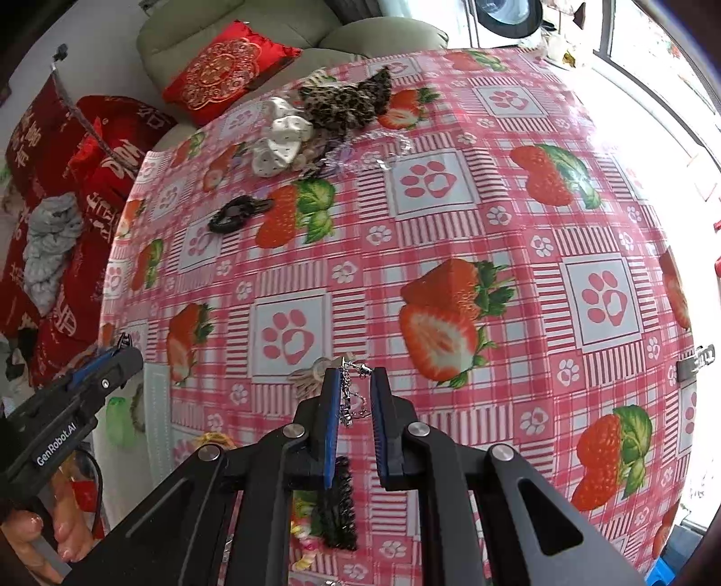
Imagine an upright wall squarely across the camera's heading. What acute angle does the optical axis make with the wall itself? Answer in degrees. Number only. 25
